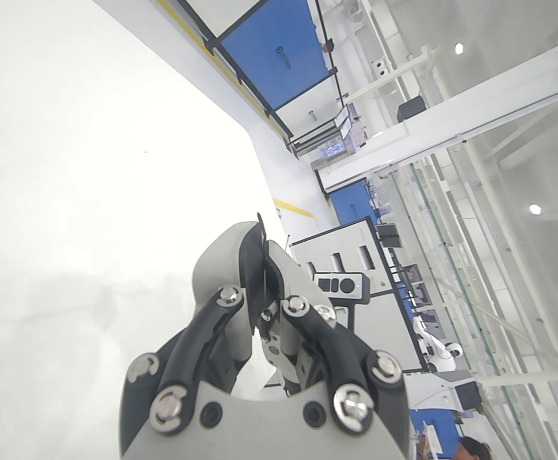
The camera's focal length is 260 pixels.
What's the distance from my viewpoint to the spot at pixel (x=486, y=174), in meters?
4.007 m

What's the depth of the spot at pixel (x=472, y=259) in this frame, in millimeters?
4346 mm

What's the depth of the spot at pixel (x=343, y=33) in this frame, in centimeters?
435.2 cm

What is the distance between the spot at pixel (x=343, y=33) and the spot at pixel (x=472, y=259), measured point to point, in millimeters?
4401 mm

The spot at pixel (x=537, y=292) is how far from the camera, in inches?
146.5 in

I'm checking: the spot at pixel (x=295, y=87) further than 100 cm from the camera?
yes

